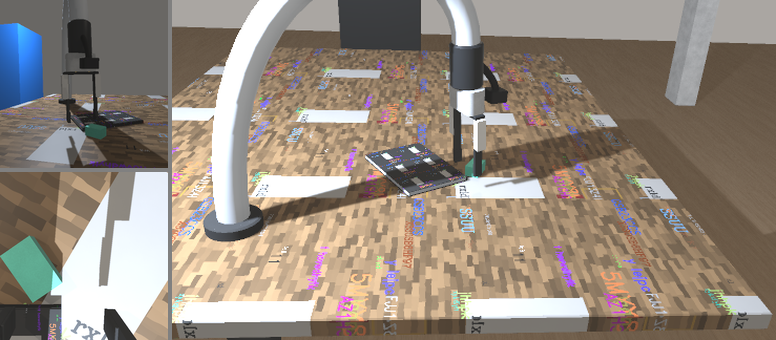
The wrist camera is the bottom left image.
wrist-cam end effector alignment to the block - left: 0.021 meters, then up: 0.035 meters
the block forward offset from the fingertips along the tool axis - 0.008 meters
